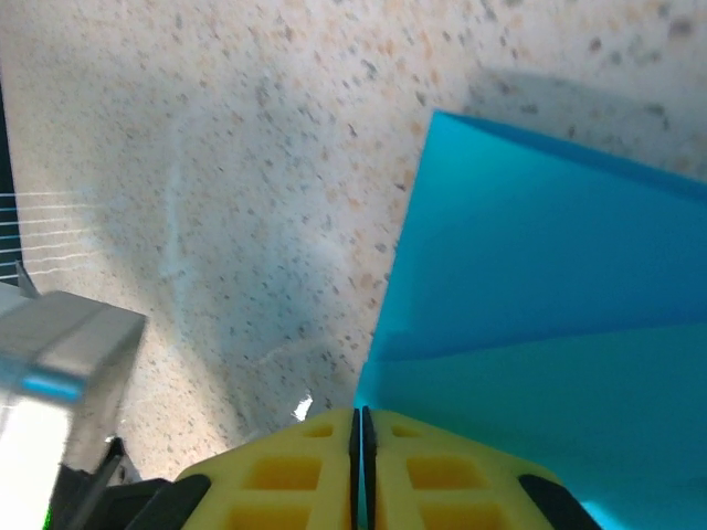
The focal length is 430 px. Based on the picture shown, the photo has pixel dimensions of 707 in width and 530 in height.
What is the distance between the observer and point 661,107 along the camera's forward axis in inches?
2.68

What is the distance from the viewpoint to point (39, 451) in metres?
0.09

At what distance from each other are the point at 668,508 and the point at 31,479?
0.12m

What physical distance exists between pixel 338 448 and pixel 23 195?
53.2 centimetres

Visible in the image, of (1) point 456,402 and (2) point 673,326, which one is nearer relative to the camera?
(2) point 673,326

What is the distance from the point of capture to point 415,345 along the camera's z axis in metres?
0.10

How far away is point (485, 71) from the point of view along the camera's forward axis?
0.285ft

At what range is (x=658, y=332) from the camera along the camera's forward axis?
66mm

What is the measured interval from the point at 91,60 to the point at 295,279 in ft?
0.68

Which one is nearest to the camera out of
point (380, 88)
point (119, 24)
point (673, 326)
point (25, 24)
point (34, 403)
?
point (673, 326)

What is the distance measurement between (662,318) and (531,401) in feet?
0.09

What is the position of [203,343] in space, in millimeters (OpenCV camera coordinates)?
(-70, 35, 200)

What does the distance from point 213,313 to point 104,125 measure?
145mm

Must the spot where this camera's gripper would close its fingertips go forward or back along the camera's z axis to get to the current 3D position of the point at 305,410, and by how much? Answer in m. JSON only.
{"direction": "forward", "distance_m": 0.058}

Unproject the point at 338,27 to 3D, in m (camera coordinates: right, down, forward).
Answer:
(-0.004, -0.063, 0.112)

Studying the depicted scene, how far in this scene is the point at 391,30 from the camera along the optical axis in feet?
0.33

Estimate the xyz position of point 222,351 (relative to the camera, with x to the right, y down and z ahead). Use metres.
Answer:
(-0.058, 0.036, 0.188)

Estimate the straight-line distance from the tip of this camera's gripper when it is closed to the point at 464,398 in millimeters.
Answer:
24

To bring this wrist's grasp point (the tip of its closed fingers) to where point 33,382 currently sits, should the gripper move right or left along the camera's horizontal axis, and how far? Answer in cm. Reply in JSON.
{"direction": "left", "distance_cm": 6.6}

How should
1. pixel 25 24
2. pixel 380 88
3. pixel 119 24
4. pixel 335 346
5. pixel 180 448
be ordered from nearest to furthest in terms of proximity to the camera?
pixel 380 88 < pixel 335 346 < pixel 119 24 < pixel 180 448 < pixel 25 24

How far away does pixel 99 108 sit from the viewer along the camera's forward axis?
0.25m

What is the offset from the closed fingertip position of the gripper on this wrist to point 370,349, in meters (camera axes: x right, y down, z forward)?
(0.003, -0.014, 0.020)

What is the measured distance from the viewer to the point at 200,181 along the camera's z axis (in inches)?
7.00

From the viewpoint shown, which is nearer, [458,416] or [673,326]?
[673,326]

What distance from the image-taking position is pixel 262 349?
16.5cm

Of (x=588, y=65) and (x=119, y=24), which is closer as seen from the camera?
(x=588, y=65)

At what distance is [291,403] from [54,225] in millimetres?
340
